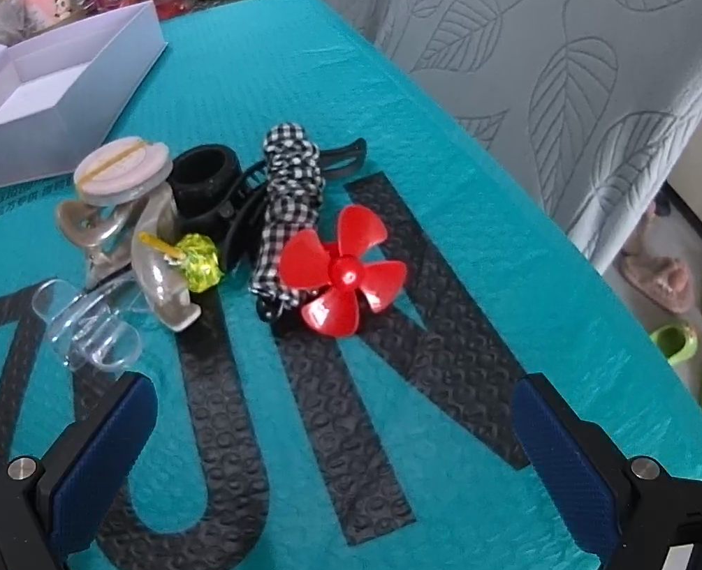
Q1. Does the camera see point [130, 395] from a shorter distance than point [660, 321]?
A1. yes

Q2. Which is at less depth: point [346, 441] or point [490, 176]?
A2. point [346, 441]

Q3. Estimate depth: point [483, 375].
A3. 16.1 cm

